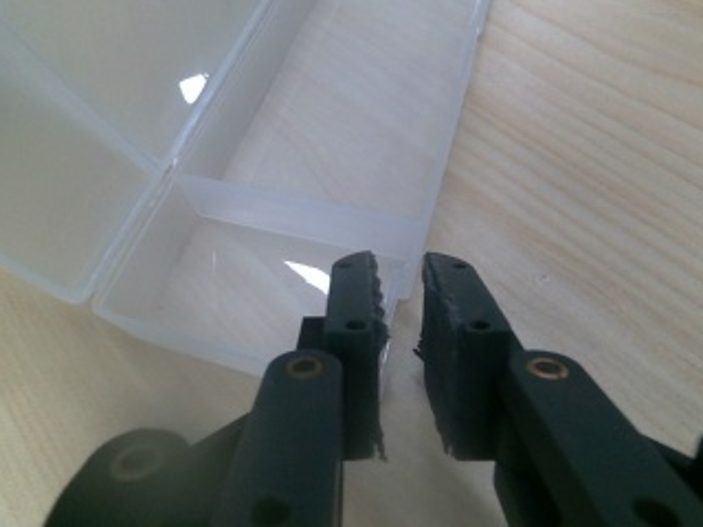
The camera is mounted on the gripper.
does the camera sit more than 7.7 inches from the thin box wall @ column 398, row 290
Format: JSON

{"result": false}

